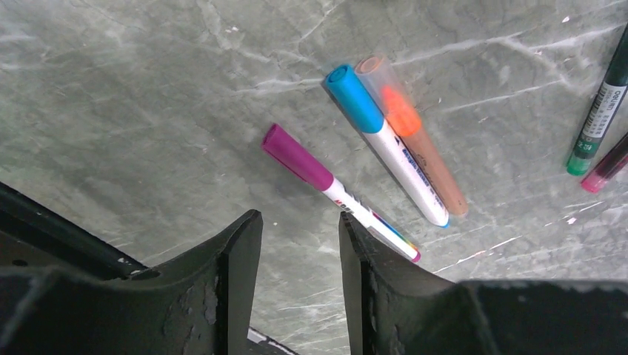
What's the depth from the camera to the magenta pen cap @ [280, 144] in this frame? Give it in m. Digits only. 0.140
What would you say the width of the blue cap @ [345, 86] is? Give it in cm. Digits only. 1.2
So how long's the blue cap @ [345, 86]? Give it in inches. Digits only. 1.3
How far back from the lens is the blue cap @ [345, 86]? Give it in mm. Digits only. 125
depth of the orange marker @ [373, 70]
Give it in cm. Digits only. 12.2
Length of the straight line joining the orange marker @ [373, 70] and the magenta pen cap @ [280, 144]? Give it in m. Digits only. 0.049
